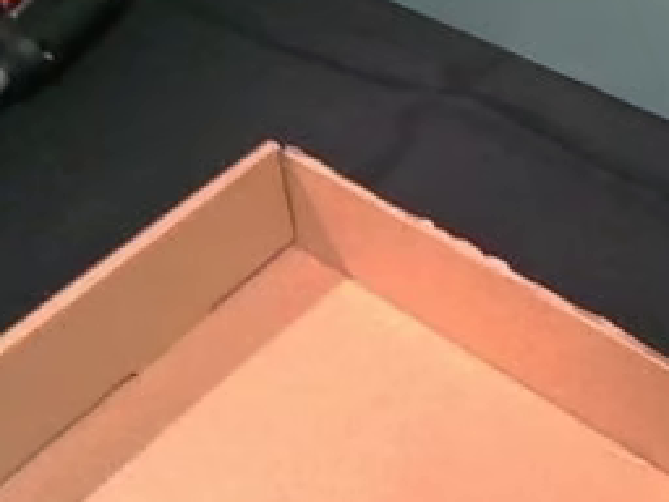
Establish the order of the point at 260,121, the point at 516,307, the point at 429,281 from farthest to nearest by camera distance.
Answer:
the point at 260,121 > the point at 429,281 > the point at 516,307

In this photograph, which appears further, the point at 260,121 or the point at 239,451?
the point at 260,121

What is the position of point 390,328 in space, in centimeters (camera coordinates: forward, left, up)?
(30.8, -1.7, -2.3)

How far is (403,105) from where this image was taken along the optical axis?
37.7 centimetres

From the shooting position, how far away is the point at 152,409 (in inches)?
11.61

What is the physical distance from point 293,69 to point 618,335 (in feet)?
0.631

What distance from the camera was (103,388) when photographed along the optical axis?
0.295m

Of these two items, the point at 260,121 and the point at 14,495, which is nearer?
the point at 14,495

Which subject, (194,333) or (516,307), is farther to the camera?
(194,333)

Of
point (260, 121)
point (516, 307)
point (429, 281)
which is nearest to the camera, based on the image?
point (516, 307)

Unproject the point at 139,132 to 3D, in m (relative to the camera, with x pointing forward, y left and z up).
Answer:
(0.381, 0.070, 0.044)

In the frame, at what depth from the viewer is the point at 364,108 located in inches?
14.92

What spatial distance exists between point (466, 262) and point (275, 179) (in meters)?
0.069

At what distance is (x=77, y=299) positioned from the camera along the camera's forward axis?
27.4 cm

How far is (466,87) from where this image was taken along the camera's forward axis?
38.0 centimetres

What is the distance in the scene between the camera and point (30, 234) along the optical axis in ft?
1.147

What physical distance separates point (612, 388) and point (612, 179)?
0.102 m

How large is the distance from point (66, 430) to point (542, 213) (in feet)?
0.526

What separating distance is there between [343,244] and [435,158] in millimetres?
63

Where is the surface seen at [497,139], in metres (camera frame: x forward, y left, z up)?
(0.361, -0.058, 0.039)

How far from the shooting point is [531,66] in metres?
0.386

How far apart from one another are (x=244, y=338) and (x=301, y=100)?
11.2cm

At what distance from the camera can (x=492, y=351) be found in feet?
0.956
